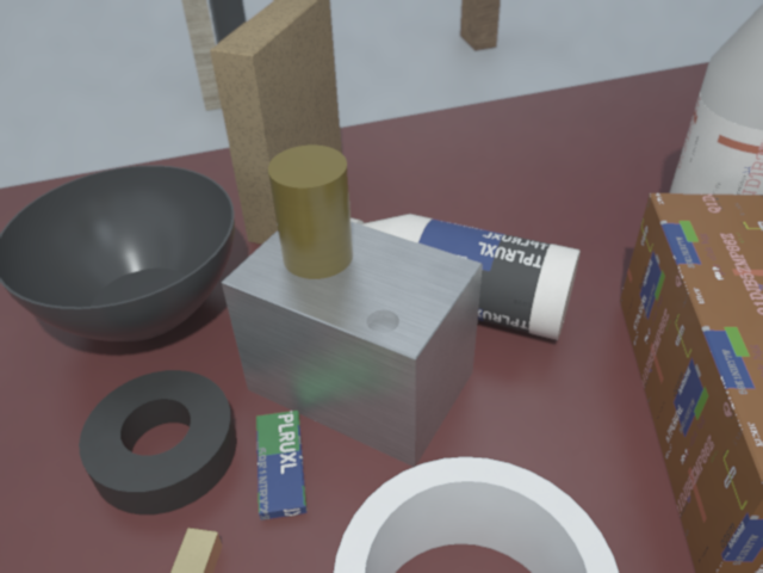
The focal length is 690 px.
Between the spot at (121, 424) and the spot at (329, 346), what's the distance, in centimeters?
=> 10.9
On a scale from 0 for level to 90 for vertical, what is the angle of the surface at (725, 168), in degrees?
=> 90
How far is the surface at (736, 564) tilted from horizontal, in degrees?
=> 90
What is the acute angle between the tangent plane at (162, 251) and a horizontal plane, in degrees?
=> 48
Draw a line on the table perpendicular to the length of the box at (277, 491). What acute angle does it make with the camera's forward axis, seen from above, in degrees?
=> 81
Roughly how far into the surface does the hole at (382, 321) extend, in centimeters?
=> 0.5
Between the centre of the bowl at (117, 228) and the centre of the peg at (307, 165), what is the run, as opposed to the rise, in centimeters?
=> 11.8
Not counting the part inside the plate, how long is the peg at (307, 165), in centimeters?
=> 4.9
